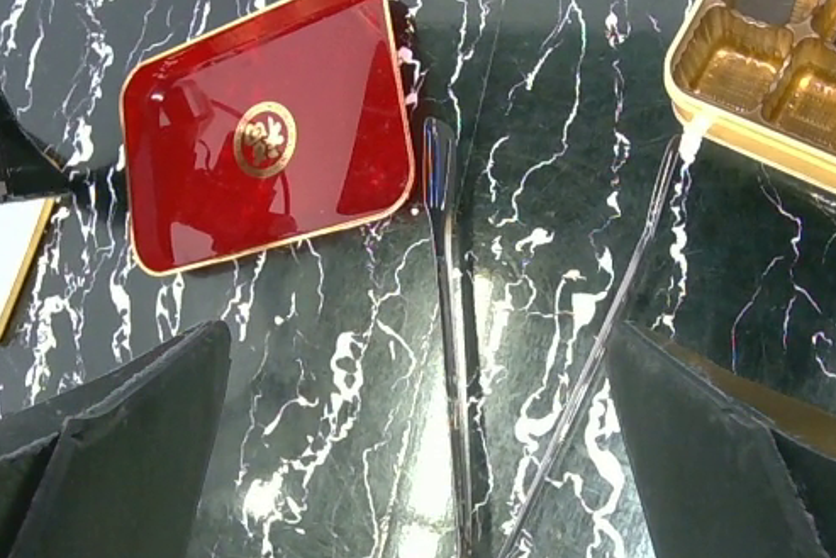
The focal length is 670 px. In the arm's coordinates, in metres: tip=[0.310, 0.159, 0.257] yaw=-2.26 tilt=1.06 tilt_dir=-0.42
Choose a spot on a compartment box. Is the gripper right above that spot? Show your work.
Compartment box: pixel (824, 97)
Spot straight below the gripper: (610, 334)
Offset right in the picture: about 0.110 m
Offset up in the picture: about 0.114 m
Picture right, in the arm's axes = (cos(yaw), sin(yaw)) = (cos(-2.26), sin(-2.26)) = (-0.636, -0.772)
Picture up, in the arm's axes = (-sin(yaw), cos(yaw)) = (0.772, -0.636)
Move = offset right * picture right + offset up * picture up = 0.110 * (-0.636, -0.772) + 0.114 * (0.772, -0.636) = (0.018, -0.157) m
Target = tip + move = (0.310, 0.159) + (0.018, -0.157) = (0.328, 0.002) m
Length of the move = sqrt(0.018^2 + (-0.157)^2) = 0.158 m
Lined up (within 0.02 m)? 0.158 >= 0.02, so no
